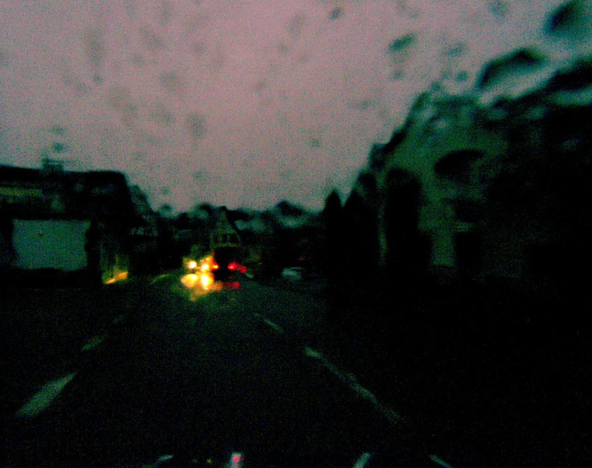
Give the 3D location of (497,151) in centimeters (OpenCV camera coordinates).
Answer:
(720, -298, 1574)

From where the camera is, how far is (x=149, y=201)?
159 ft

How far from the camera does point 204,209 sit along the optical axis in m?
59.5

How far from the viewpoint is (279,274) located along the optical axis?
3188 cm

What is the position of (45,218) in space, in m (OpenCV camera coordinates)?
(-14.33, -0.95, 20.12)

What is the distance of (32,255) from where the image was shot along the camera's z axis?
19710mm

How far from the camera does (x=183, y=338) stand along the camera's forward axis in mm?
7750

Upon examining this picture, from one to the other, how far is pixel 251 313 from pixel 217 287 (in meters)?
11.2

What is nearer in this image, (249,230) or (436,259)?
(436,259)

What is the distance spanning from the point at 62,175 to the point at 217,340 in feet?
108

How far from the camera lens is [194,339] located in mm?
7624

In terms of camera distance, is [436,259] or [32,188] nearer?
[436,259]

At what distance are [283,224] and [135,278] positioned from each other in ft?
156

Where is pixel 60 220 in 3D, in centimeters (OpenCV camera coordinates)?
(-1377, -84, 2062)

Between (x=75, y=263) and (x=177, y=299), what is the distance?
1010cm

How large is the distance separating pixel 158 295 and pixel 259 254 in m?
49.9

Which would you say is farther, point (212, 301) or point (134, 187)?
point (134, 187)

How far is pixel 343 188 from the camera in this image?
1638 centimetres

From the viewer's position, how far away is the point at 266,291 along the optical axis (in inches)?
738

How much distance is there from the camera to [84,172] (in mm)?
34196

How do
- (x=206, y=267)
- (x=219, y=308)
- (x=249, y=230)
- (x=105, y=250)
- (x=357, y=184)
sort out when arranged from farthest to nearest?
1. (x=249, y=230)
2. (x=357, y=184)
3. (x=206, y=267)
4. (x=105, y=250)
5. (x=219, y=308)

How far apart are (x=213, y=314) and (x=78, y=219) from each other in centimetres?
1490

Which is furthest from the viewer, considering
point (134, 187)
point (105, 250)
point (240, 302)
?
point (134, 187)
